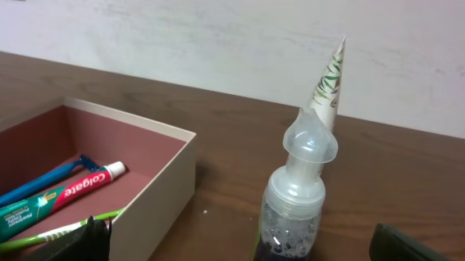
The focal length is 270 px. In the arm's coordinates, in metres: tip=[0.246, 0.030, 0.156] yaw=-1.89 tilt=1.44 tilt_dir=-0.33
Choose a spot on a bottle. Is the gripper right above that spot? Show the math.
Bottle: at (294, 191)
Spot straight below the gripper: below the image
Gap right in the image ≈ 0.038 m
Gap up in the image ≈ 0.067 m
Image right, in the arm's axes = (cos(yaw), sin(yaw)) = (cos(-1.89), sin(-1.89)) = (-0.314, -0.949)
Image up, in the arm's axes = (-sin(yaw), cos(yaw)) = (0.949, -0.314)
Move = gap right · image right + gap up · image up = 0.038 · (-0.314, -0.949) + 0.067 · (0.949, -0.314) = (0.052, -0.057) m
Target = tip + move = (0.246, 0.030) + (0.052, -0.057) = (0.298, -0.027) m
Distance to move = √(0.052² + (-0.057)²) = 0.077 m
Lined up (within 0.02 m)? 0.077 ≥ 0.02, so no
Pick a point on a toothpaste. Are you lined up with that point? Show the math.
Toothpaste: at (6, 221)
Spot straight below the gripper: below the image
Gap right in the image ≈ -0.224 m
Gap up in the image ≈ 0.120 m
Image right, in the arm's axes = (cos(yaw), sin(yaw)) = (cos(-1.89), sin(-1.89)) = (-0.314, -0.949)
Image up, in the arm's axes = (-sin(yaw), cos(yaw)) = (0.949, -0.314)
Move = gap right · image right + gap up · image up = -0.224 · (-0.314, -0.949) + 0.120 · (0.949, -0.314) = (0.184, 0.175) m
Target = tip + move = (0.246, 0.030) + (0.184, 0.175) = (0.430, 0.205) m
Distance to move = √(0.184² + 0.175²) = 0.254 m
Lined up (within 0.02 m)? 0.254 ≥ 0.02, so no
